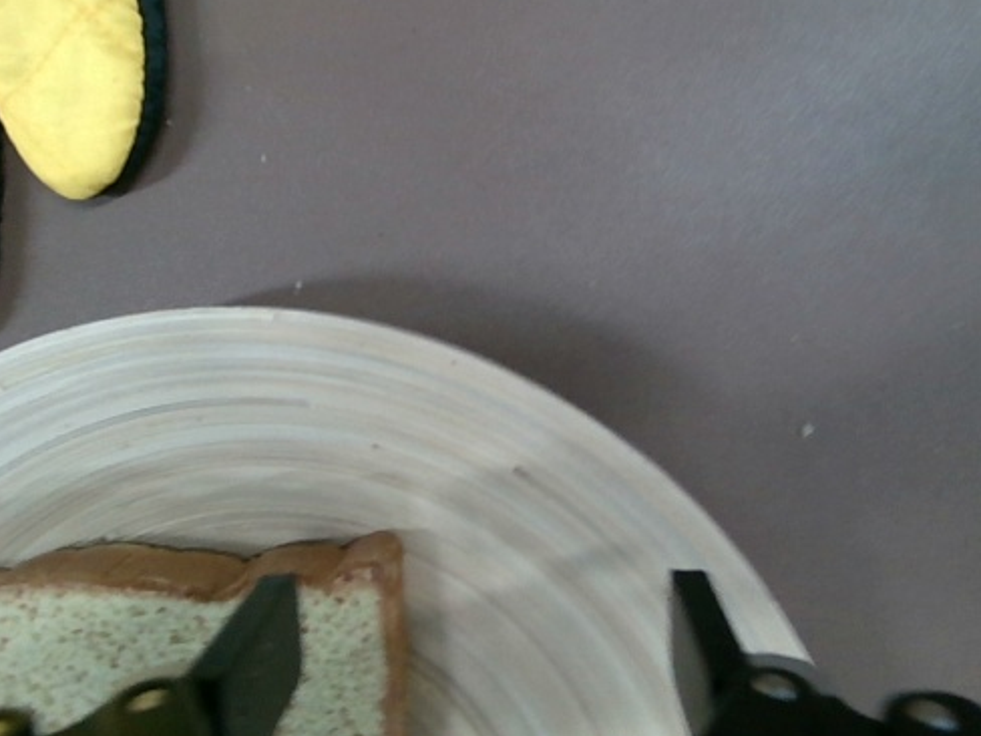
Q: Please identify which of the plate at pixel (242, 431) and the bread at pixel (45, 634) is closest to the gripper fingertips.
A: plate
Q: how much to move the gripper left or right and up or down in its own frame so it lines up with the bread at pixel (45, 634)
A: 10.9 cm to the left and 2.1 cm down
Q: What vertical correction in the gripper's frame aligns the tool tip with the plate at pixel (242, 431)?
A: 2.9 cm up
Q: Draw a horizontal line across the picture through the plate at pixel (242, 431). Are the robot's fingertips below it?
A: yes
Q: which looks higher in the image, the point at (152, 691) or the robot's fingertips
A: the robot's fingertips
